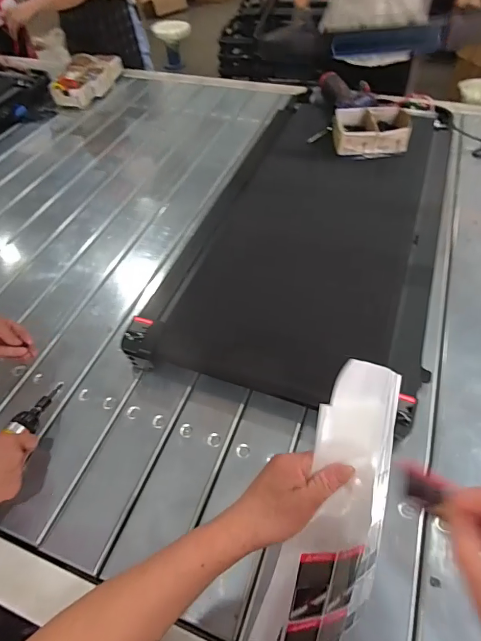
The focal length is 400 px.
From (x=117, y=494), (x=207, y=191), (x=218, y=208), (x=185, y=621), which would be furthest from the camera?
(x=207, y=191)

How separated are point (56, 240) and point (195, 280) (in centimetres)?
48.0

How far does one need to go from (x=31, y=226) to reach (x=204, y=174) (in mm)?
507

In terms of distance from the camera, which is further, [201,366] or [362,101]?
[362,101]

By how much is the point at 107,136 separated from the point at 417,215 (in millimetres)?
1107

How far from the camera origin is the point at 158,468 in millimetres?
640

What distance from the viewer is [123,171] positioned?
1.276 meters

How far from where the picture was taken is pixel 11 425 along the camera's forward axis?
62.4 cm

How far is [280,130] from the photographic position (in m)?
1.168

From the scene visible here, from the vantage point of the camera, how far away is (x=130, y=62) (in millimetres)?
1757

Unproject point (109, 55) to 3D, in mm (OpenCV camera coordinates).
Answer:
(-560, -1129, 1726)

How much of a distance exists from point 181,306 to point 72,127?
3.714 feet

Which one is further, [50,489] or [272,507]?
[50,489]

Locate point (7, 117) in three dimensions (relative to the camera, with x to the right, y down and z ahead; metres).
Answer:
(-0.857, -0.748, 1.488)

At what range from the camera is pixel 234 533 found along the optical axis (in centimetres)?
32.6

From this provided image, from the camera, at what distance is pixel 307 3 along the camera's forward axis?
64.12 inches

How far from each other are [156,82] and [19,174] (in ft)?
2.330

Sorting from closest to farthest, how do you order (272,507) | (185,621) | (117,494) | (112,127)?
(272,507) → (185,621) → (117,494) → (112,127)

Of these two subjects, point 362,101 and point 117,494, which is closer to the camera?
point 117,494

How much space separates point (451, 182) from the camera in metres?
1.115

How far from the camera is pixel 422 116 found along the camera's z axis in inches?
45.98

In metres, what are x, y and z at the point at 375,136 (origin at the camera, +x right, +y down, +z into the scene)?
(0.336, -0.458, 1.007)

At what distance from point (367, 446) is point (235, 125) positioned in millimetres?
1307
